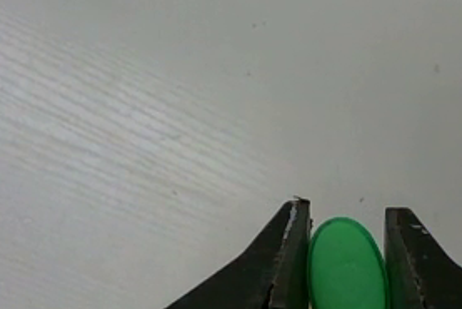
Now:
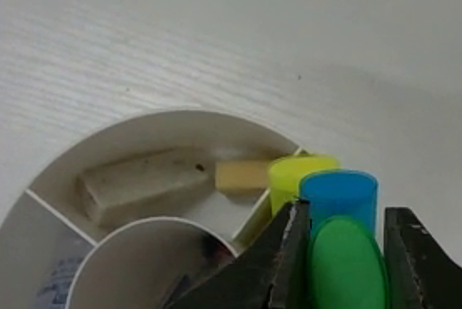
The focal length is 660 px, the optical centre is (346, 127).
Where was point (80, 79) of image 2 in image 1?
[122, 174]
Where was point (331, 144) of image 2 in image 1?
hidden
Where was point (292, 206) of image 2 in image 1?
on the gripper
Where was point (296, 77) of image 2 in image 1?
[357, 199]
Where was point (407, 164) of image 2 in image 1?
out of view
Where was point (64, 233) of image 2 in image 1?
out of view
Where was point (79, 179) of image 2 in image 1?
out of view
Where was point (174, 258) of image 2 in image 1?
out of view
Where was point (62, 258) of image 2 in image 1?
out of view
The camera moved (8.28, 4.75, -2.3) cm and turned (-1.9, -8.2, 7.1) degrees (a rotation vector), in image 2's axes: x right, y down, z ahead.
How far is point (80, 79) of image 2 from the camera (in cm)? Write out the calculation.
Same point in image 1: (122, 174)
Lens distortion: small
Corrected for the turn = (122, 174) rotated by (1.9, 8.2, -7.1) degrees = (229, 171)
Parallax in x = 229 - 80 = 149 px
Pixels from centre = 229 - 346 = -117 px
Depth = (focal length · move right - pixels from centre · move ahead) / parallax = (660 · 8.28 - (-117) · (-2.3)) / 149 = (5464.8 - 269.1) / 149 = 5195.7 / 149 = 34.9 cm
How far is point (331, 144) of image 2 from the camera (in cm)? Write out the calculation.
Same point in image 1: hidden, so can't triangulate
Depth by eye ≈ 34.1 cm
